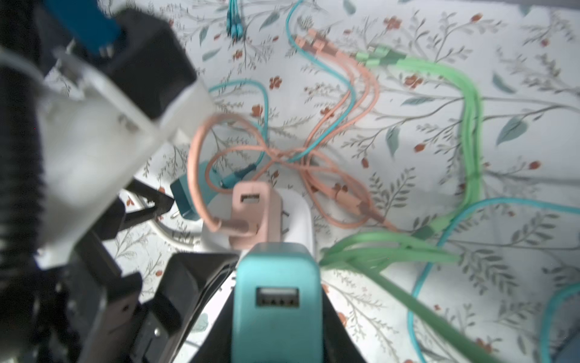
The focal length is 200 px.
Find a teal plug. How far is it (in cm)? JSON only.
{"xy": [282, 289], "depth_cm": 6.4}
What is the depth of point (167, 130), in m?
0.090
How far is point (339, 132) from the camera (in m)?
0.210
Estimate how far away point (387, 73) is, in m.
0.217
